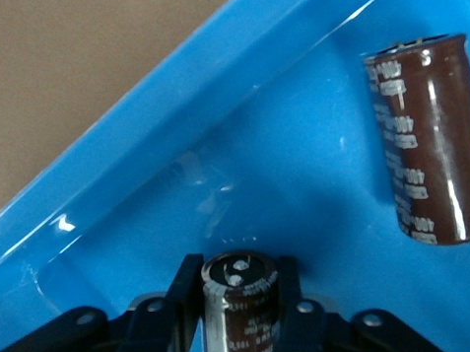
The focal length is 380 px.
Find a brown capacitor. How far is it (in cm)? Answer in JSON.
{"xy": [421, 80], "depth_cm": 10.5}
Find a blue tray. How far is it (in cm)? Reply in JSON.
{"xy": [245, 144], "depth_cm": 14.2}
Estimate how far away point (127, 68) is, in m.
0.143
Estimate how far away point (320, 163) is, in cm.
14.1
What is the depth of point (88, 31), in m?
0.142
